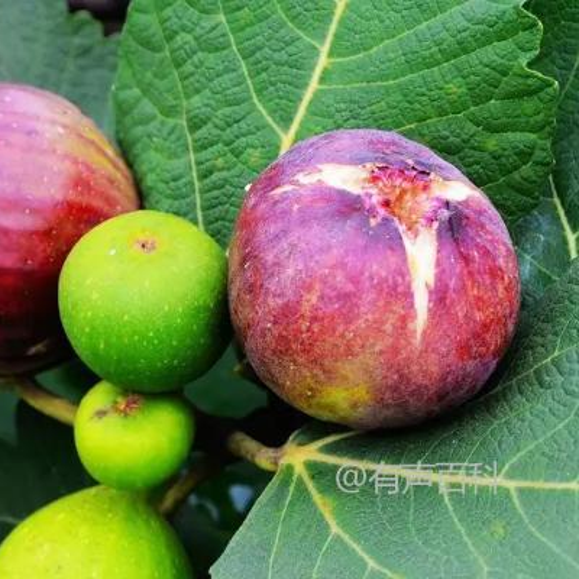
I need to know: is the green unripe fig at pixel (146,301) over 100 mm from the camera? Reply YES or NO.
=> YES
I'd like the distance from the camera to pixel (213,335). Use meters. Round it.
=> From the viewpoint of this photo, pixel (213,335) is 0.32 m away.
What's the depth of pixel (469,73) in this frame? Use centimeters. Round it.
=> In camera coordinates, pixel (469,73) has a depth of 32 cm.
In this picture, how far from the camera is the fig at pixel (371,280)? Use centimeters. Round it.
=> The distance from the camera to the fig at pixel (371,280) is 29 cm.
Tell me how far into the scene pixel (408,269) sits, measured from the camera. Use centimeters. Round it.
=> The distance between the lens and pixel (408,269) is 29 cm.
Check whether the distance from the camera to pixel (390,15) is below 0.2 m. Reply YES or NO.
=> NO
